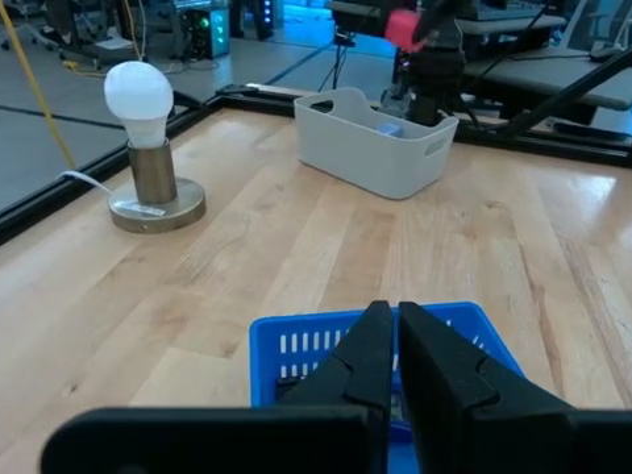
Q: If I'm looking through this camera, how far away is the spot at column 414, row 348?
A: 8.4 centimetres
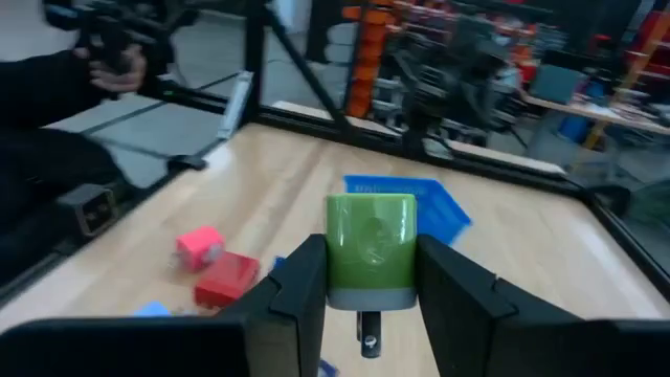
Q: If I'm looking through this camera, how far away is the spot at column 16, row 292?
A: 31.2 centimetres
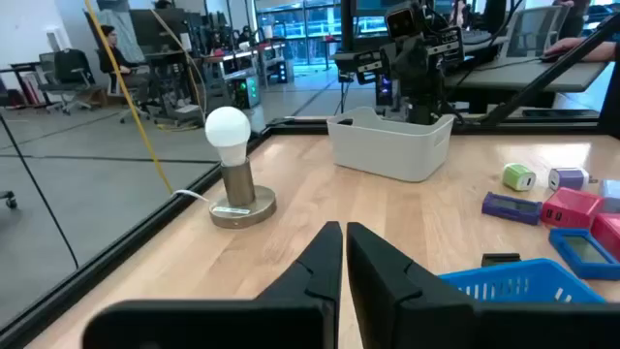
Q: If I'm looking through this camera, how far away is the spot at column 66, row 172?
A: 299.5 centimetres
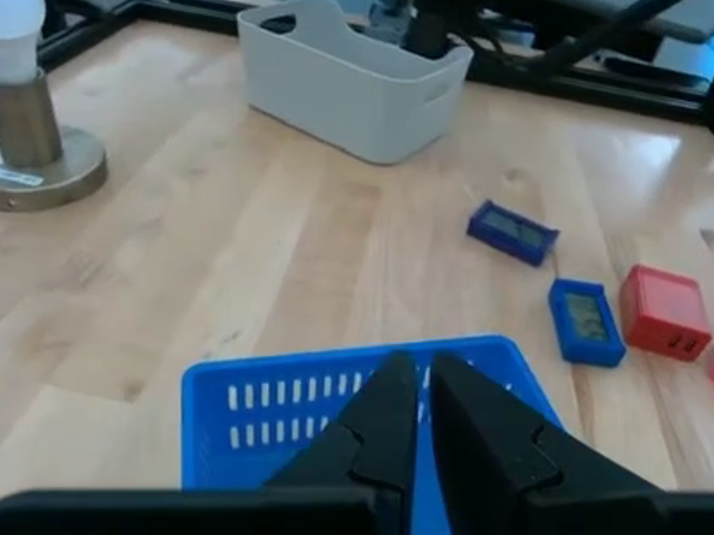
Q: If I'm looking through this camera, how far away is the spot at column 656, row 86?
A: 72.2 centimetres
